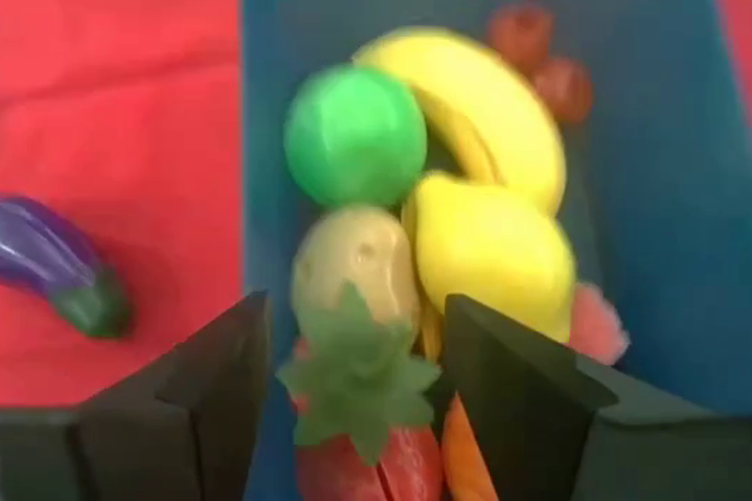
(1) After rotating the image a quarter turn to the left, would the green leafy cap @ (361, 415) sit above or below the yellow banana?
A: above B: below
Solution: B
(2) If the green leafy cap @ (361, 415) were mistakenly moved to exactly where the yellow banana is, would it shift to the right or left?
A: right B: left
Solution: A
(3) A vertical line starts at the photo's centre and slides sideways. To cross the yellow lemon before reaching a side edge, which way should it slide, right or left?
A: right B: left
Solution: A
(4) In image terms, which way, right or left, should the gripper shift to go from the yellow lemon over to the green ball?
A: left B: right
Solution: A
